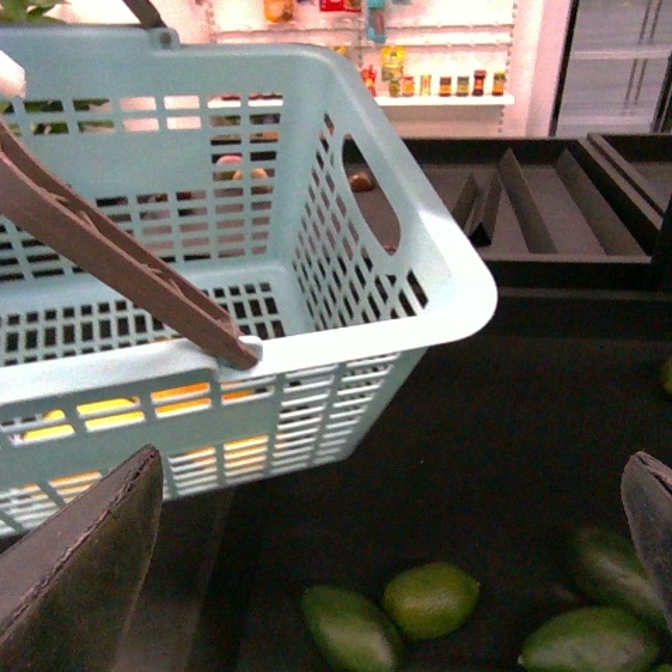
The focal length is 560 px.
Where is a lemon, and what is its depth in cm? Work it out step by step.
Pixel: (432, 598)
Edge pixels: (399, 628), (460, 568)
Size in pixels = √((460 − 399)² + (628 − 568)²) = 86 px
Physical size ≈ 7.1 cm
Distance = focal length × physical size ÷ size in pixels = 560 × 7.1 ÷ 86 = 46.2 cm
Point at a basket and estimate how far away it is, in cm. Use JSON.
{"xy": [34, 376], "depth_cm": 18.6}
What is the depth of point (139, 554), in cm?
8.9
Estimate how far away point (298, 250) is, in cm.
47.0
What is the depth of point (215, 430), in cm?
25.1
